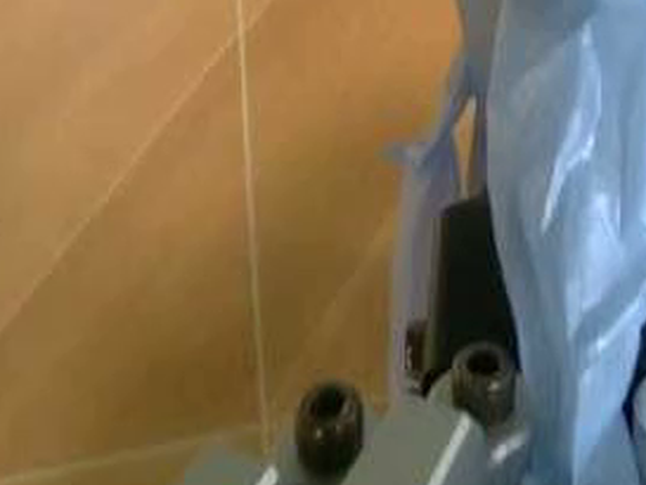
please estimate depth for pixel <292, 188>
(Unit: centimetres) about 49.7 centimeters
From where this photo was taken, how far away is pixel <169, 140>, in centimetres? about 51.3 centimeters
Find the depth of pixel <304, 363>. (Unit: centimetres) about 46.2 centimeters
Could you estimate how far pixel <8, 311> is from the camera, in centimetres? about 48.4 centimeters
How far away from the viewer does pixel <62, 62> sit, in centimetres? about 53.6 centimeters
what is distance of pixel <185, 419> to the camera
(Unit: centimetres) about 45.8 centimeters
Tell me the distance from the viewpoint to pixel <126, 270>. (Unit: centimetres) about 48.7 centimeters
